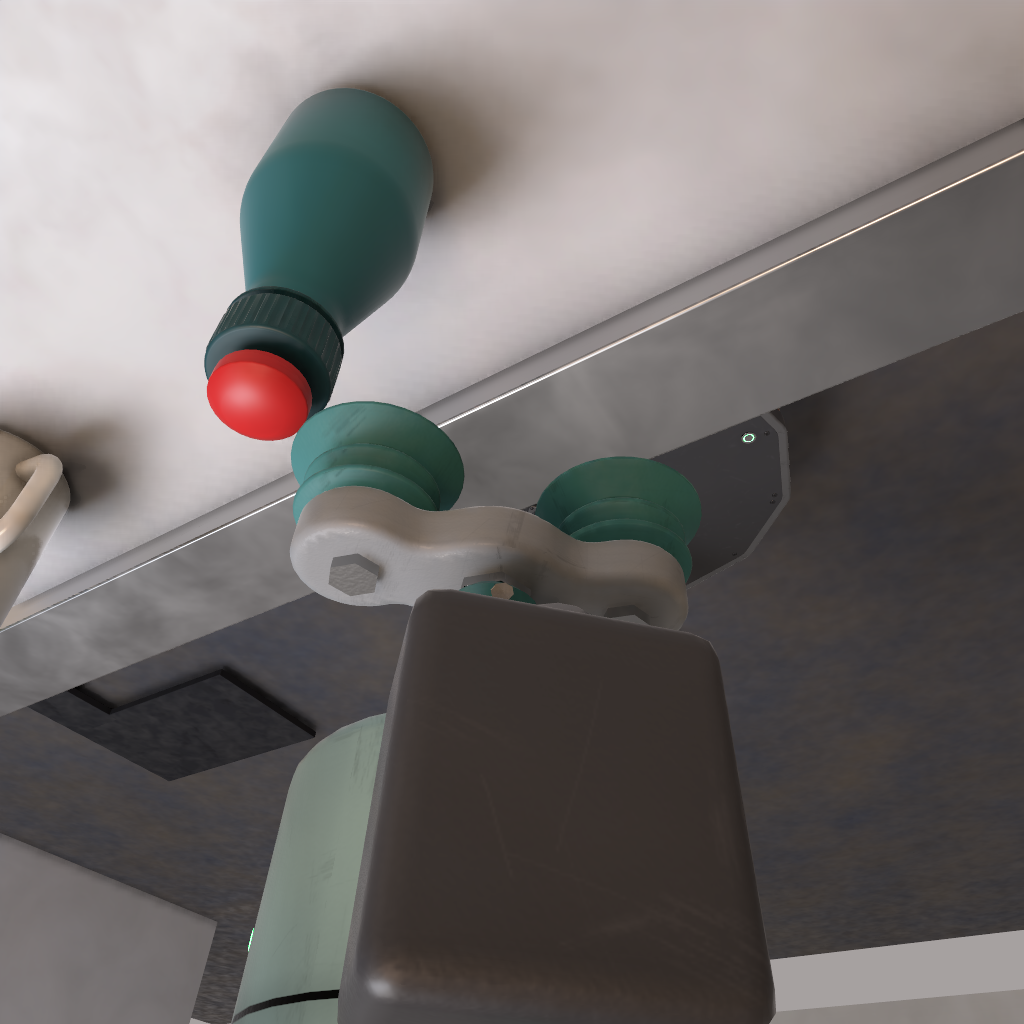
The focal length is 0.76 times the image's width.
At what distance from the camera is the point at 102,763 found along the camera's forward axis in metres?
2.60

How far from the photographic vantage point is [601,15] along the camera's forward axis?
0.27m

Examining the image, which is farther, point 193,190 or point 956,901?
point 956,901

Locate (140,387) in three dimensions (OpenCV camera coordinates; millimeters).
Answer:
(-184, -62, 393)

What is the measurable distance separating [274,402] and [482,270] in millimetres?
166

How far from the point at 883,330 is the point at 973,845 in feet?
10.23

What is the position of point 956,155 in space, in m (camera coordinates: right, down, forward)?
(0.166, -0.133, 0.296)

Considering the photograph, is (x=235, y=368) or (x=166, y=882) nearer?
(x=235, y=368)

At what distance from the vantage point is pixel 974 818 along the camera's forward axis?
2.63 metres

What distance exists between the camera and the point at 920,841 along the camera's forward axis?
277.5 cm

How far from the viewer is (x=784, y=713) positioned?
7.241ft

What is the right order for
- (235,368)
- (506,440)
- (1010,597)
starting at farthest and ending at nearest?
(1010,597) > (506,440) > (235,368)

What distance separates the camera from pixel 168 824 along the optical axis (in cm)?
293.1

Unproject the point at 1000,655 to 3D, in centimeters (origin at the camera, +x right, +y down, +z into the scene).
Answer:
(121.7, 35.8, 197.2)

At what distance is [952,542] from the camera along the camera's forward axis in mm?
1689

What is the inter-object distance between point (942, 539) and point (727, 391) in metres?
1.56

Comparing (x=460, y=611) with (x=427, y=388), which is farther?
(x=427, y=388)

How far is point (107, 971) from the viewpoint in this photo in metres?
3.22

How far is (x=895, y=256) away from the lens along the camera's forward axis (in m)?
0.31

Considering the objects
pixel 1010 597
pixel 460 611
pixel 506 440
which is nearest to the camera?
pixel 460 611

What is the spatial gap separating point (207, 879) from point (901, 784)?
8.953 ft

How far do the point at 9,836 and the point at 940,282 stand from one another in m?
3.73

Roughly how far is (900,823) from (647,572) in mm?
3039
